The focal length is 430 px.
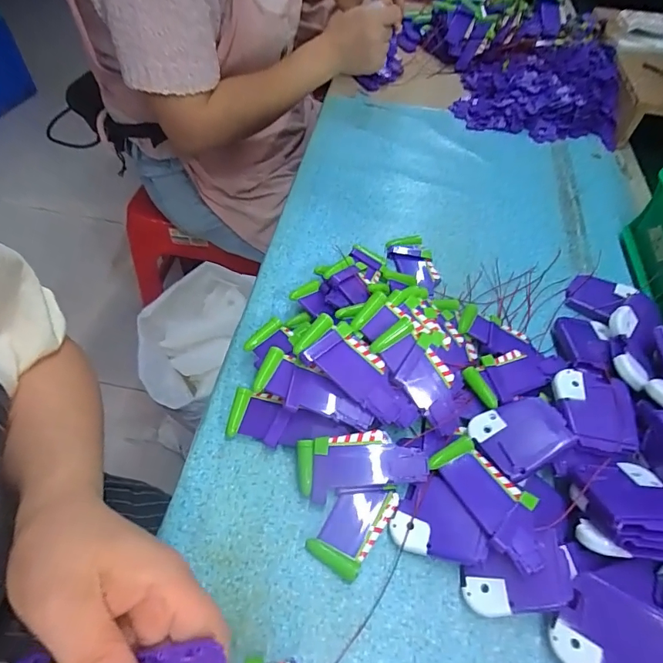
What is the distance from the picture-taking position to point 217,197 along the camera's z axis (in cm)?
74.7

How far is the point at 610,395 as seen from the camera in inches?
12.73

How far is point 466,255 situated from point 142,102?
49.1cm

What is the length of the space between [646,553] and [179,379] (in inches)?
27.84

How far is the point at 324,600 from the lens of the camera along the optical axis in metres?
0.277

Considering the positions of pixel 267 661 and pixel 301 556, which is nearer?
pixel 267 661

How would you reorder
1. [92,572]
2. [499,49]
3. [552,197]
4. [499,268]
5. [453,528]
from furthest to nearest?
[499,49]
[552,197]
[499,268]
[453,528]
[92,572]

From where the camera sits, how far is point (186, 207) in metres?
0.784

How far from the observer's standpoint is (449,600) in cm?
28.0

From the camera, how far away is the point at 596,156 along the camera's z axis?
57.7cm

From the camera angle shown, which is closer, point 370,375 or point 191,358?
point 370,375

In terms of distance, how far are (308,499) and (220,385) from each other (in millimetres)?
117

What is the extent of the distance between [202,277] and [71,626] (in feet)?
2.548

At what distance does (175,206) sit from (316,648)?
0.725m

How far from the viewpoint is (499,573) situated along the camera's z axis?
0.271m

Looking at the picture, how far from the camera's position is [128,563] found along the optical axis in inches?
7.68

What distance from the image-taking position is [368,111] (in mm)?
617

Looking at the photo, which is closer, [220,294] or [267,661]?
[267,661]

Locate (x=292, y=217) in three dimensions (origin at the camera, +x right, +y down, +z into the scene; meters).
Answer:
(-0.043, -0.127, 0.484)

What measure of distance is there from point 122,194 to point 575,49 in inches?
54.61

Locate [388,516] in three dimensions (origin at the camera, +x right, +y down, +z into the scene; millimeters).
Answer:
(39, 128, 301)

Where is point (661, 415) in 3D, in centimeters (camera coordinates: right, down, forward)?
(22.4, 5.7, 29.5)

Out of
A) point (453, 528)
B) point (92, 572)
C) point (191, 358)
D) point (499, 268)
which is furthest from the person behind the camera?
point (191, 358)
